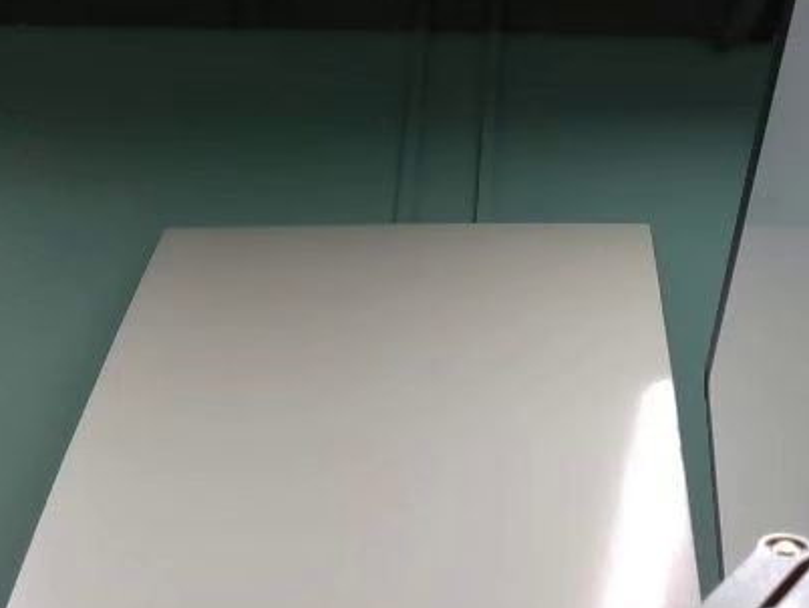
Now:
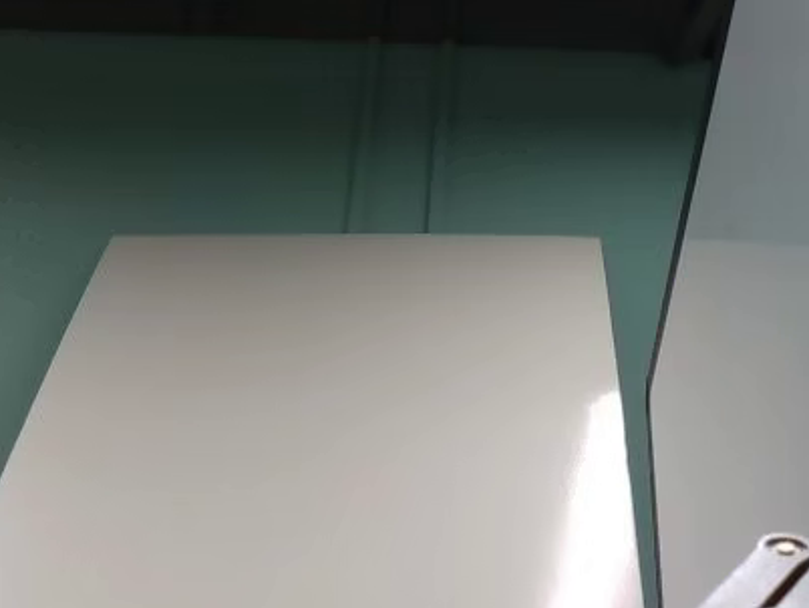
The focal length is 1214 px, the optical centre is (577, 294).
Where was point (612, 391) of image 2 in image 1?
[664, 379]
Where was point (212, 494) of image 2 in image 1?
[267, 486]
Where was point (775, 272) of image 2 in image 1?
out of view
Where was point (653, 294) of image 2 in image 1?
[703, 282]
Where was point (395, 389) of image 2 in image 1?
[446, 380]
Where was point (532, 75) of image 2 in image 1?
[579, 62]
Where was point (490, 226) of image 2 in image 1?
[538, 215]
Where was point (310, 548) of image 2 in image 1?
[365, 540]
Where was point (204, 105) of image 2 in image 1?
[253, 98]
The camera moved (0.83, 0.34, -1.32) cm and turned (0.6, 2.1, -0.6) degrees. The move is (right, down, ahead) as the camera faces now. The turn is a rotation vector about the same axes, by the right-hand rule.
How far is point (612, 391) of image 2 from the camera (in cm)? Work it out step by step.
Same point in image 1: (664, 379)
Lens distortion: small
Without the rotation = (664, 379) rotated by (-0.6, -2.1, 0.6) degrees = (618, 392)
Parallax in x = 618 - 612 = 6 px, too small to triangulate
Depth: about 172.2 cm
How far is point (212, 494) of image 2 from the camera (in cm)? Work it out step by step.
Same point in image 1: (267, 486)
Lens distortion: small
Without the rotation = (267, 486) rotated by (-0.6, -2.1, 0.6) degrees = (216, 498)
Parallax in x = 216 - 212 = 4 px, too small to triangulate
Depth: about 155.0 cm
